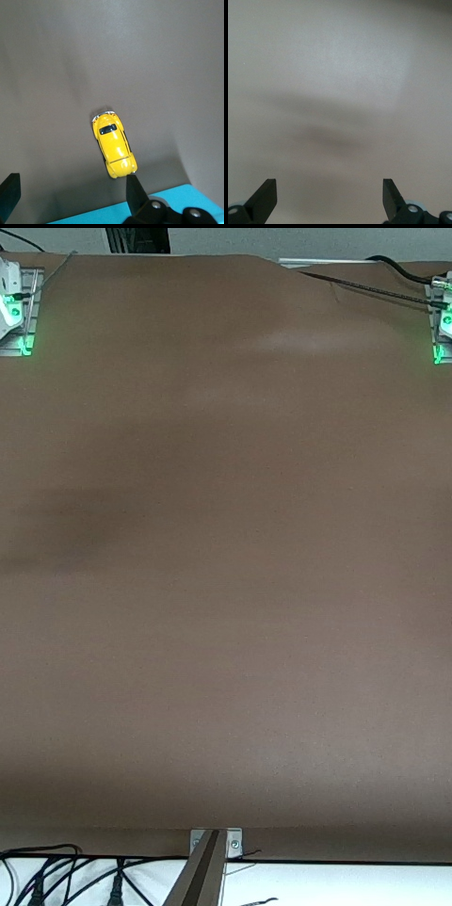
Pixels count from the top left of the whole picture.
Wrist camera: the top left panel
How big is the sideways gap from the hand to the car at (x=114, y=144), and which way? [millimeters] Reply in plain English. Seen from the wrist camera, the car at (x=114, y=144) is offset from the fingertips by 52 mm to the right.
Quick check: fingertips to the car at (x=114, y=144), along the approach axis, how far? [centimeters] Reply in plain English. To be level with the car at (x=114, y=144), the gripper must still advance 10.3 cm.
